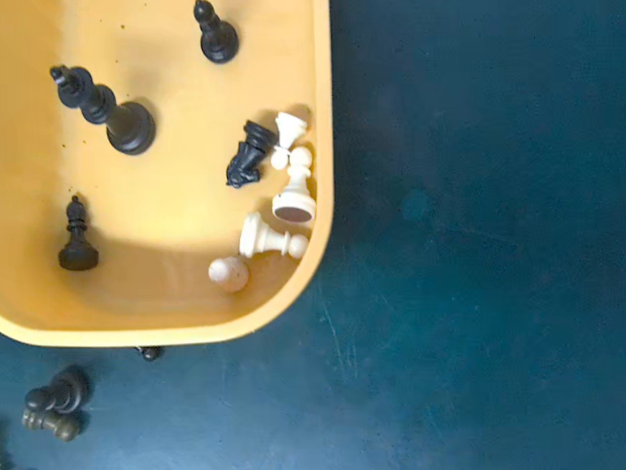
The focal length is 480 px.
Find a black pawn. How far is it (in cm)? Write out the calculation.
Pixel: (217, 32)
Opposite edges: (211, 5), (224, 63)
Apparent size = sqrt((224 - 211)^2 + (63 - 5)^2) = 59 px
Physical size ≈ 2.9 cm
Distance = focal length * physical size / apparent size = 480 * 2.9 / 59 = 23.6 cm
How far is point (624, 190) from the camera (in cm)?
22.1
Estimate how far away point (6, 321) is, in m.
0.201
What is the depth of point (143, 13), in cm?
26.7
